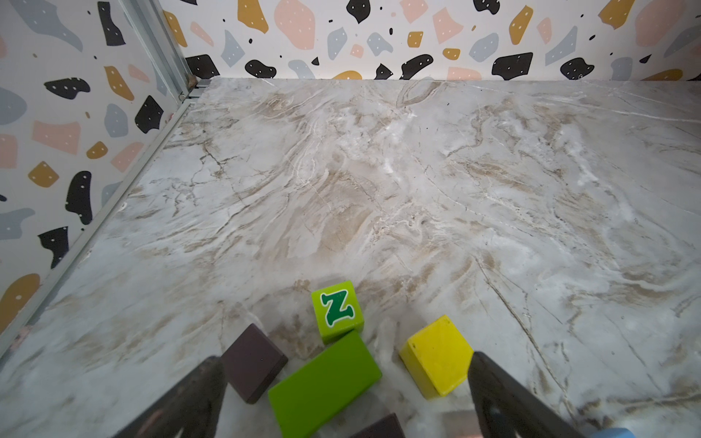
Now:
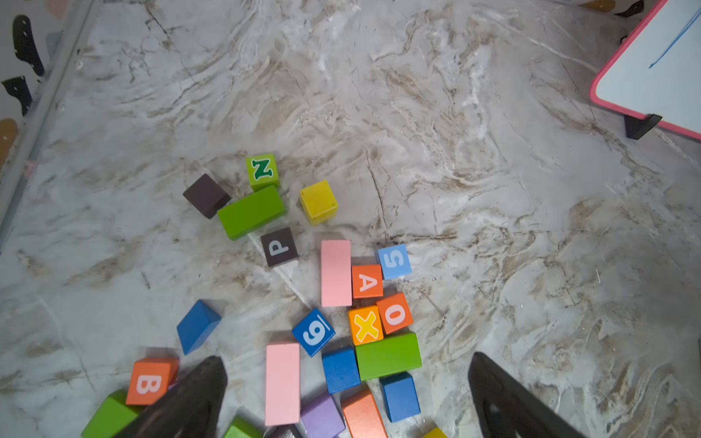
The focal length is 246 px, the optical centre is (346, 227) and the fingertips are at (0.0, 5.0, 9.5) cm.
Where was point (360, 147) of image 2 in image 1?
[465, 254]
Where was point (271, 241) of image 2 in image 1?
out of view
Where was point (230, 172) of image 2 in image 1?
[286, 315]
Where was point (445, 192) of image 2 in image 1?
[629, 308]
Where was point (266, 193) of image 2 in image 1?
[346, 347]
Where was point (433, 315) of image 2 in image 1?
out of view
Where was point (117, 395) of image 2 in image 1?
out of view
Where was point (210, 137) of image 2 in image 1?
[260, 267]
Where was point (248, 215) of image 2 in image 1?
[320, 397]
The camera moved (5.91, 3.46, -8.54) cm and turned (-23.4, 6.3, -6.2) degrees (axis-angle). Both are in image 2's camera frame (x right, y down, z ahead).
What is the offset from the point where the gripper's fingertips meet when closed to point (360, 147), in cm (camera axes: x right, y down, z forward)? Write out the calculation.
Match in image 1: (465, 254)
Lens distortion: small
Corrected for the turn = (465, 254) rotated by (23.4, -6.3, 6.2) degrees = (438, 164)
Shift in x = 438 − 360 = 78 px
Pixels from centre = 438 − 346 = 92 px
Depth = (focal length × move right − pixels from centre × move ahead) ÷ shift = (246 × 5.91 − 92 × (-8.54)) ÷ 78 = (1453.86 − (-785.68)) ÷ 78 = 2239.54 ÷ 78 = 28.7 cm
Right of the camera ≈ 1.6 cm
Down from the camera ≈ -8.8 cm
From the fingertips = (right, down, depth) − fingertips = (1.6, -8.8, 28.7) − (0.0, 5.0, 9.5) = (1.6, -13.8, 19.2) cm
Would the fingertips close on that exact spot? no
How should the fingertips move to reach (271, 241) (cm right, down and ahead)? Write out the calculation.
Match in image 1: out of view, so can't triangulate
Depth ≈ 23.7 cm
Right of the camera ≈ -7.2 cm
Down from the camera ≈ 1.2 cm
From the fingertips = (right, down, depth) − fingertips = (-7.2, 1.2, 23.7) − (0.0, 5.0, 9.5) = (-7.2, -3.8, 14.2) cm
Would the fingertips close on that exact spot? no
